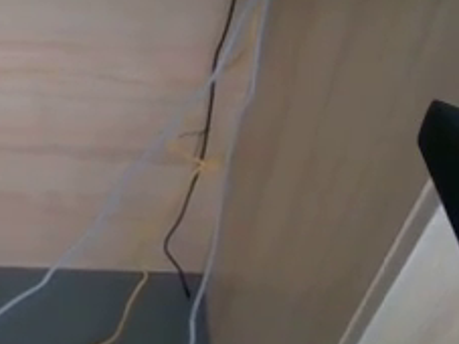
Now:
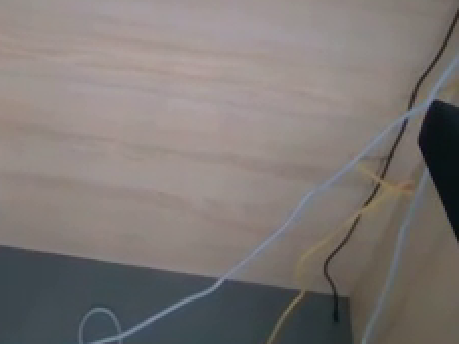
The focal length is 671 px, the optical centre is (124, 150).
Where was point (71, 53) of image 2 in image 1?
out of view
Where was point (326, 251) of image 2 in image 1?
[163, 231]
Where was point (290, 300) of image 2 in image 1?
[136, 282]
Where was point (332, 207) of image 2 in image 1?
[166, 187]
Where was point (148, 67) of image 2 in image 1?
out of view
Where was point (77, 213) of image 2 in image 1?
out of view
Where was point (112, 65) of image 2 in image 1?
out of view
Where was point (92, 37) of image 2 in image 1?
out of view
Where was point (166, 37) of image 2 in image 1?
out of view
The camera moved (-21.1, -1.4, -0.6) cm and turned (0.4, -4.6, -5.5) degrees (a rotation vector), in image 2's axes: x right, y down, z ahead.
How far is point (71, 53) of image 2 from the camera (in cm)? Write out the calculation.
In image 1: out of view, so can't triangulate
Estimated depth ≈ 105.9 cm
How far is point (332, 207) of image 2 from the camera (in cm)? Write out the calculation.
In image 1: (166, 187)
Lens distortion: small
With the camera's turn undone = (166, 187) rotated by (-0.4, 4.6, 5.5) degrees = (216, 199)
Shift in x = 216 − 332 = -116 px
Pixels from centre = 216 − 124 = 92 px
Depth = (focal length × move right − pixels from centre × move ahead) ÷ shift = (671 × (-21.1) − 92 × (-0.6)) ÷ (-116) = (-14158.1 − (-55.2)) ÷ (-116) = -14102.9 ÷ (-116) = 121.6 cm
